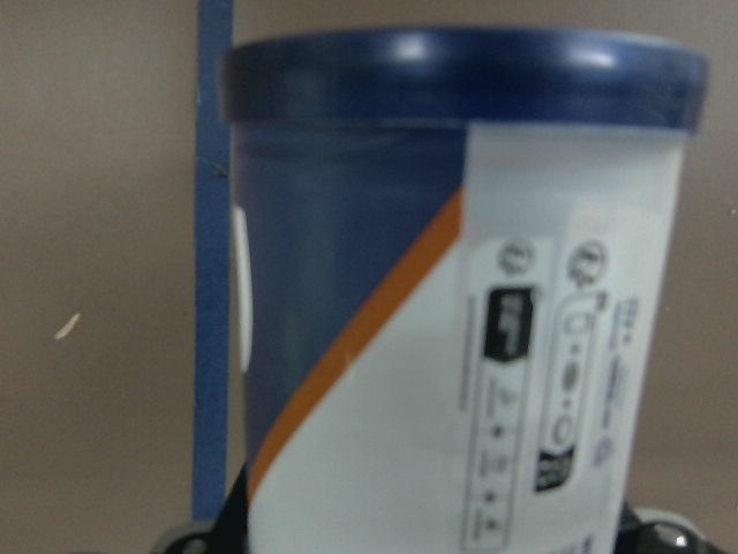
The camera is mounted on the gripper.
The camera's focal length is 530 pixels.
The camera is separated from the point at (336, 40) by 9.6 cm.
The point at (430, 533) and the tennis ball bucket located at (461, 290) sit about 4.2 cm from each other.
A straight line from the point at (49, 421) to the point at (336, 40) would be 14.3 cm long.
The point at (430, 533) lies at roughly 8.8 cm from the camera.
